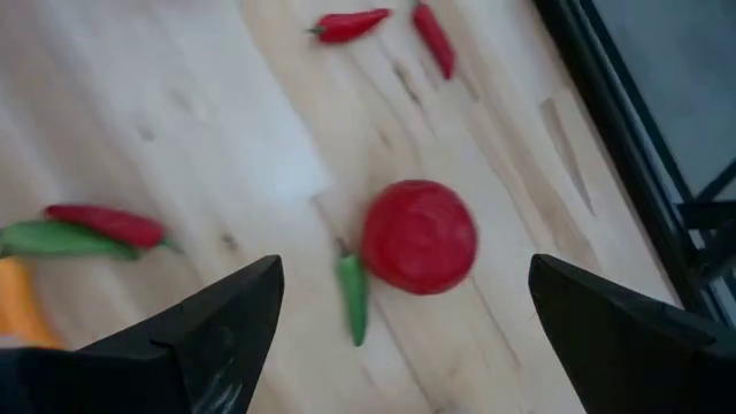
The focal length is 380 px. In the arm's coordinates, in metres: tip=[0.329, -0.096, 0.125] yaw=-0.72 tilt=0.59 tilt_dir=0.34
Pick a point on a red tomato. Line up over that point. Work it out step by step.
Red tomato: at (420, 235)
Going straight down, the gripper lands at: (324, 269)
Error right in the picture ≈ 0.040 m
Error up in the picture ≈ 0.018 m
Picture right, in the arm's axes = (cos(yaw), sin(yaw)) = (cos(-0.72), sin(-0.72)) = (0.752, -0.659)
Picture up, in the arm's axes = (-sin(yaw), cos(yaw)) = (0.659, 0.752)
Move = error right × picture right + error up × picture up = 0.040 × (0.752, -0.659) + 0.018 × (0.659, 0.752) = (0.042, -0.013) m
Target = tip + move = (0.329, -0.096) + (0.042, -0.013) = (0.371, -0.109) m
Distance to move = √(0.042² + (-0.013)²) = 0.044 m
Lined up before moving (within 0.02 m)? 0.044 ≥ 0.02, so no
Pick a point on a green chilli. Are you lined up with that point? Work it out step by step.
Green chilli: at (353, 298)
Going straight down, the gripper lands at: (324, 269)
Error right in the picture ≈ 0.018 m
Error up in the picture ≈ -0.017 m
Picture right, in the arm's axes = (cos(yaw), sin(yaw)) = (cos(-0.72), sin(-0.72)) = (0.752, -0.659)
Picture up, in the arm's axes = (-sin(yaw), cos(yaw)) = (0.659, 0.752)
Move = error right × picture right + error up × picture up = 0.018 × (0.752, -0.659) + (-0.017) × (0.659, 0.752) = (0.002, -0.025) m
Target = tip + move = (0.329, -0.096) + (0.002, -0.025) = (0.331, -0.121) m
Distance to move = √(0.002² + (-0.025)²) = 0.025 m
Lined up (within 0.02 m)? 0.025 ≥ 0.02, so no
